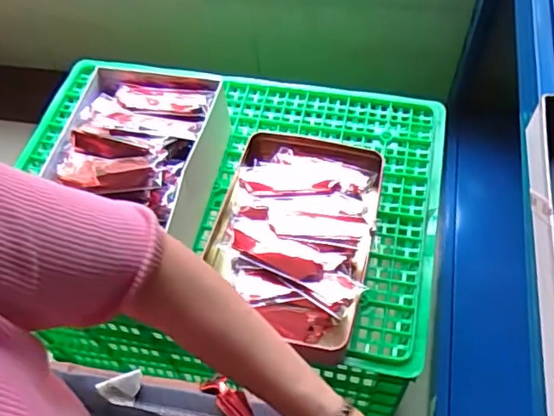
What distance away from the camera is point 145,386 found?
1.920 feet

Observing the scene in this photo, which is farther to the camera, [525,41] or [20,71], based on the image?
[20,71]

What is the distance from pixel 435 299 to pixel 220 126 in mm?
616

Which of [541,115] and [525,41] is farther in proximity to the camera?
[525,41]

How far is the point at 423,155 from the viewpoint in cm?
82.8

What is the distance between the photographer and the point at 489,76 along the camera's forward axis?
1.106 m

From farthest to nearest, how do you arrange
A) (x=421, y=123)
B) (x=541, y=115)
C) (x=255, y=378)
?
(x=421, y=123)
(x=541, y=115)
(x=255, y=378)

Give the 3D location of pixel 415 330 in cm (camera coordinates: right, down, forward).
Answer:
(17.5, 15.5, 69.0)

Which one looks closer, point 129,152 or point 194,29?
point 129,152

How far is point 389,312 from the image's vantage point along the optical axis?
708mm

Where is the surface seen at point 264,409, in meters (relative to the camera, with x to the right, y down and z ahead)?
(-0.013, 0.205, 0.554)

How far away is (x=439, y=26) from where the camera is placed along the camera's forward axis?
1231 mm

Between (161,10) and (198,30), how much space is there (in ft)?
0.363

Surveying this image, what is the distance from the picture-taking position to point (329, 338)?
2.205 ft

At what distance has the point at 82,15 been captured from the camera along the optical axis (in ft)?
4.720

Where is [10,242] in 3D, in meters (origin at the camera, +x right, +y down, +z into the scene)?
(-0.137, 0.018, 0.281)

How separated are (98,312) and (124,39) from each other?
126.2 centimetres

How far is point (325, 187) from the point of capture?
2.496ft

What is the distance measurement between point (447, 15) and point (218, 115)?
68.6 cm

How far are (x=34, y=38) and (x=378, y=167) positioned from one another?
123.1cm

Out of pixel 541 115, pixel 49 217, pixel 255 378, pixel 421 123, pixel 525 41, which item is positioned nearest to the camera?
pixel 49 217

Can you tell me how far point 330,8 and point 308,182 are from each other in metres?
0.688

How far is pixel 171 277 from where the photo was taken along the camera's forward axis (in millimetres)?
392
